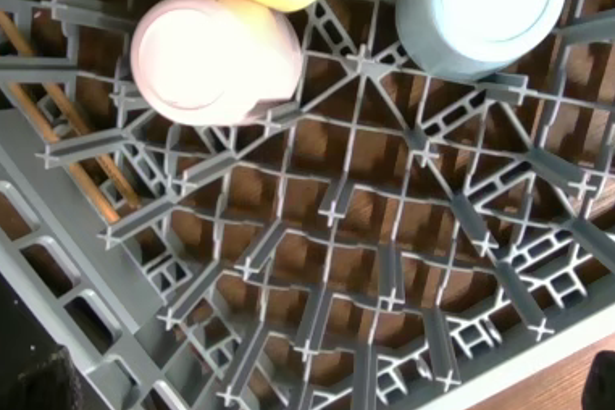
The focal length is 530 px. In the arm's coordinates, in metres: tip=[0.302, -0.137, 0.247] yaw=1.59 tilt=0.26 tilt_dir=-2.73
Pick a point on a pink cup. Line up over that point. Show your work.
Pink cup: at (215, 46)
Spot straight below the gripper: (365, 166)
Gap right in the picture ≈ -0.064 m
Gap up in the picture ≈ 0.069 m
Picture right, in the arm's axes = (cos(yaw), sin(yaw)) = (cos(1.59), sin(1.59)) = (-0.019, 1.000)
Picture up, in the arm's axes = (-sin(yaw), cos(yaw)) = (-1.000, -0.019)
Move = gap right × picture right + gap up × picture up = -0.064 × (-0.019, 1.000) + 0.069 × (-1.000, -0.019) = (-0.068, -0.065) m
Target = tip + move = (0.302, -0.137) + (-0.068, -0.065) = (0.234, -0.202) m
Distance to move = √((-0.068)² + (-0.065)²) = 0.094 m
Lined up already (within 0.02 m)? 0.094 ≥ 0.02, so no
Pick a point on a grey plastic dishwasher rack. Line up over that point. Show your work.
Grey plastic dishwasher rack: at (157, 354)
Spot straight below the gripper: (365, 166)
Gap right in the picture ≈ -0.127 m
Gap up in the picture ≈ -0.116 m
Picture right, in the arm's axes = (cos(yaw), sin(yaw)) = (cos(1.59), sin(1.59)) = (-0.019, 1.000)
Picture up, in the arm's axes = (-sin(yaw), cos(yaw)) = (-1.000, -0.019)
Move = gap right × picture right + gap up × picture up = -0.127 × (-0.019, 1.000) + (-0.116) × (-1.000, -0.019) = (0.118, -0.125) m
Target = tip + move = (0.302, -0.137) + (0.118, -0.125) = (0.420, -0.262) m
Distance to move = √(0.118² + (-0.125)²) = 0.172 m
Lined up already (within 0.02 m)? 0.172 ≥ 0.02, so no
